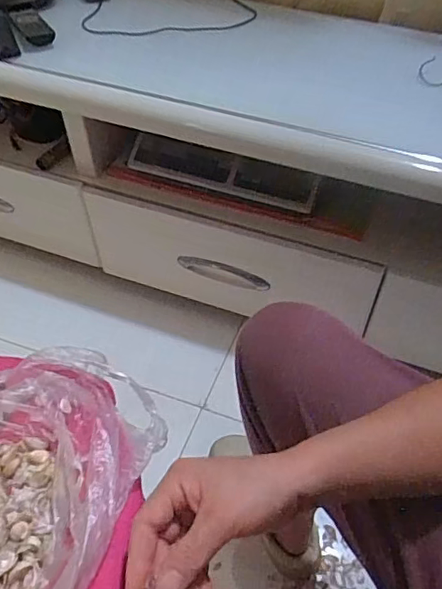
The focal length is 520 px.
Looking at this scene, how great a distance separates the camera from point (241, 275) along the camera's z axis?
36.15 inches

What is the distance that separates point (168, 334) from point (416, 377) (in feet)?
2.124

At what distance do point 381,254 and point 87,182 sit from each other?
20.34 inches

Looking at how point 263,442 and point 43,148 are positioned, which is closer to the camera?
point 263,442

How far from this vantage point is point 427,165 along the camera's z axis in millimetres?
705

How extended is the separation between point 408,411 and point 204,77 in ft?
3.023

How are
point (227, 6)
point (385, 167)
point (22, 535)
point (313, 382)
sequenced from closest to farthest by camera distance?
point (22, 535), point (313, 382), point (385, 167), point (227, 6)

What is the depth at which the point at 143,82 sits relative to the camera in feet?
3.514

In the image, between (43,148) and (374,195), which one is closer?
(374,195)

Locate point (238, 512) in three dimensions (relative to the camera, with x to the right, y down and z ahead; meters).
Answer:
(0.011, 0.132, 0.313)

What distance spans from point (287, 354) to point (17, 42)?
2.263 feet

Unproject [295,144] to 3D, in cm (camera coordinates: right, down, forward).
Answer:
(10.1, -20.2, 70.8)

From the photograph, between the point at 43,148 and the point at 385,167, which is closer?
the point at 385,167

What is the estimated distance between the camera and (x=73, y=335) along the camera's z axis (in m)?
1.009

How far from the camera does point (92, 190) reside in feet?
2.982

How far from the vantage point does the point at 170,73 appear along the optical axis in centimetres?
106.4

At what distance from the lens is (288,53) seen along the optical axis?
3.647ft

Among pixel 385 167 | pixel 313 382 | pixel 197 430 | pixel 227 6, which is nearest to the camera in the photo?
pixel 313 382

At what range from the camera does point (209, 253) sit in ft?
2.961

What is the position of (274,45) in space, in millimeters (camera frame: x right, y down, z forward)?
(109, -501, 1067)

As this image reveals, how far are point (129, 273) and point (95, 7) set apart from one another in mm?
491

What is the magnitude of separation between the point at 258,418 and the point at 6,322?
718 mm

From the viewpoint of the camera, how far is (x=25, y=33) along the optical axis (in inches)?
33.71
